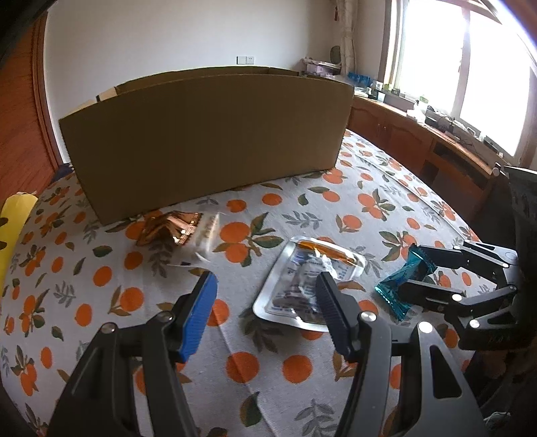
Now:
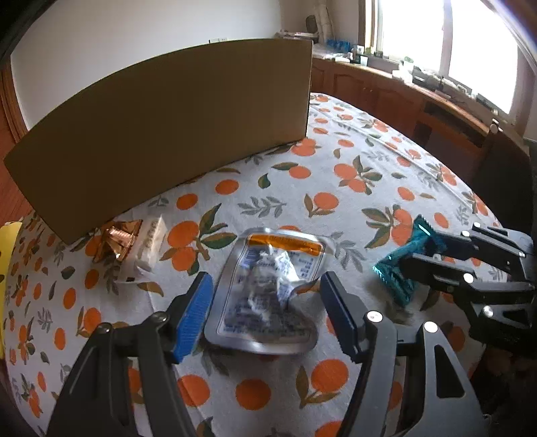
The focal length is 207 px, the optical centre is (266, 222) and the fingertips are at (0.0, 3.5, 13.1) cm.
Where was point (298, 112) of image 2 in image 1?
[333, 146]
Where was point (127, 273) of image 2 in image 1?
[182, 257]
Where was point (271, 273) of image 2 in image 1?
[319, 269]
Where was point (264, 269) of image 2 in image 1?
[313, 266]
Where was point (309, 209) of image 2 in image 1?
[340, 226]
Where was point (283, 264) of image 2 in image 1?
[327, 266]
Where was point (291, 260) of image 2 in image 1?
[332, 265]
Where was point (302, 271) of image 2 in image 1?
[339, 274]
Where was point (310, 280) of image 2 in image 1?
[346, 280]
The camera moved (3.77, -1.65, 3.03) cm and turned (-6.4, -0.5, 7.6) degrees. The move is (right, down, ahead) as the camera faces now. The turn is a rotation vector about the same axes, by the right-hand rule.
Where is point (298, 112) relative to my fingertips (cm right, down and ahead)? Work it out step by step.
Same point in image 1: (333, 146)
Lens distortion: too large to triangulate
Estimated depth ~ 19.7 cm
Right of the camera ~ 3.3 cm
Down from the camera ~ -11.8 cm
Offset = (right, down, depth) - fingertips = (3.3, -11.8, 19.7) - (0.0, 3.5, 13.1) = (3.3, -15.3, 6.6) cm
Between the fingers? no
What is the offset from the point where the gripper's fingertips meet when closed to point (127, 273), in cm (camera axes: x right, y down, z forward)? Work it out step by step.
Same point in image 1: (182, 257)
Lens distortion: too large to triangulate
Estimated depth ~ 11.5 cm
Right of the camera ~ -9.6 cm
Down from the camera ~ 3.5 cm
Offset = (right, down, depth) - fingertips = (-9.6, 3.5, 11.5) - (0.0, 3.5, 13.1) = (-9.6, 0.0, -1.6) cm
Between the fingers? no
